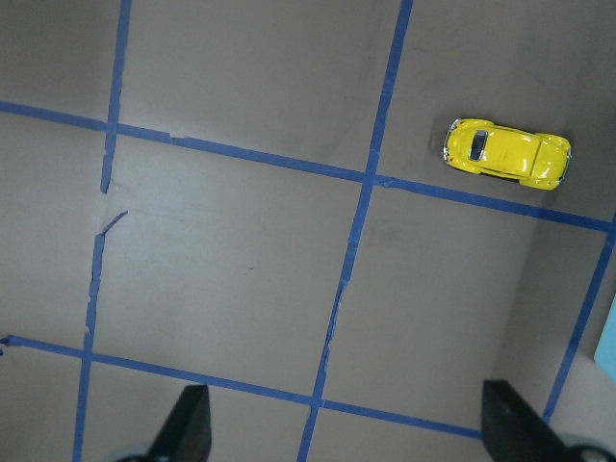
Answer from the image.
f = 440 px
| the car real width | 0.042 meters. |
| depth reading for the car | 0.380 meters. |
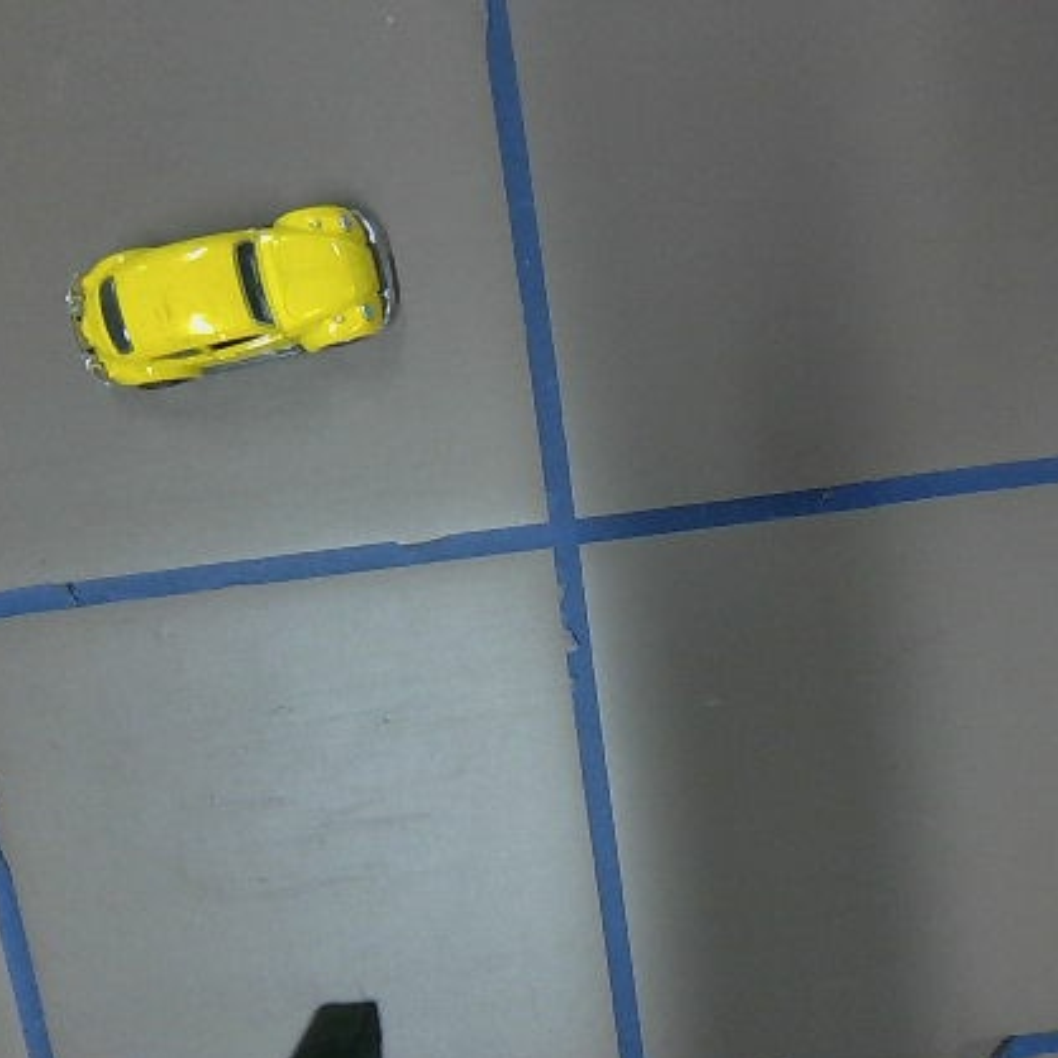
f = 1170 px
| depth reading for the car | 0.405 meters. |
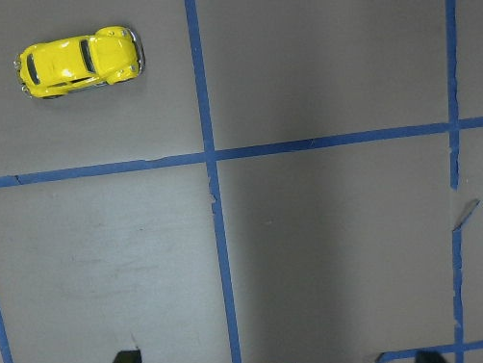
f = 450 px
| depth reading for the car | 0.391 meters. |
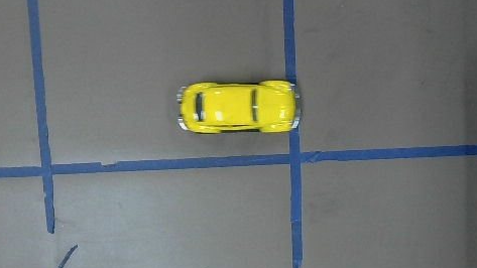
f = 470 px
| depth reading for the car | 0.428 meters. |
